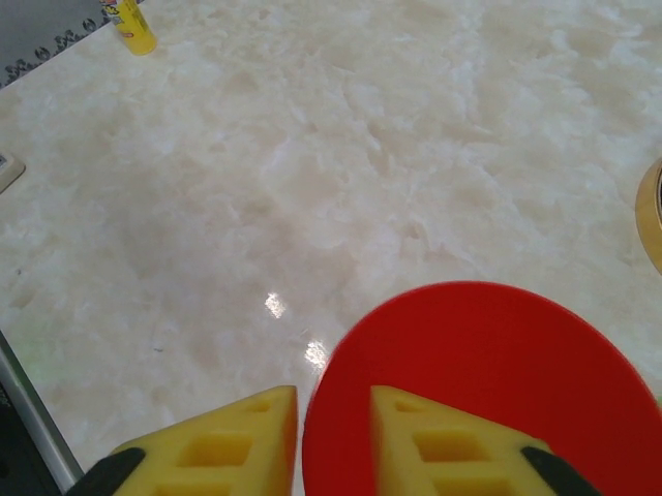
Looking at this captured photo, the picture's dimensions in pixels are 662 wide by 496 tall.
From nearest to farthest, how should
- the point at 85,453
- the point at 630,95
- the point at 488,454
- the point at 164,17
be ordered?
the point at 488,454 < the point at 85,453 < the point at 630,95 < the point at 164,17

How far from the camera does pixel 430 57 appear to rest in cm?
35.4

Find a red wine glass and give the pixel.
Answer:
[498, 383]

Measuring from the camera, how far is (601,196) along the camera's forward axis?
0.963ft

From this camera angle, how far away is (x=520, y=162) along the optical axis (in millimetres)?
309

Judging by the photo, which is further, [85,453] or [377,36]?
[377,36]

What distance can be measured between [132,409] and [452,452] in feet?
0.815

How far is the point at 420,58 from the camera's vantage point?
1.163ft

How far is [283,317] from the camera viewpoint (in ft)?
0.905

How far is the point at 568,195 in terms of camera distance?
0.969 feet

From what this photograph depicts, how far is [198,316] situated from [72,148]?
19.6 centimetres

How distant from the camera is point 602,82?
1.089 feet

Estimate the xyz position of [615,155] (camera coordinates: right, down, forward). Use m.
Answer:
(0.216, -0.074, 0.306)

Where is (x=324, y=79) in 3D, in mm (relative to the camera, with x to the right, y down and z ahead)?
(-6, -151, 353)

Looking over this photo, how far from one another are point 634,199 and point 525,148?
8.4 cm

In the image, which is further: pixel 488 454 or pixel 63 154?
pixel 63 154

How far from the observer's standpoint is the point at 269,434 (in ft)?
0.224

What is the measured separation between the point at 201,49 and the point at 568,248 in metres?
0.356
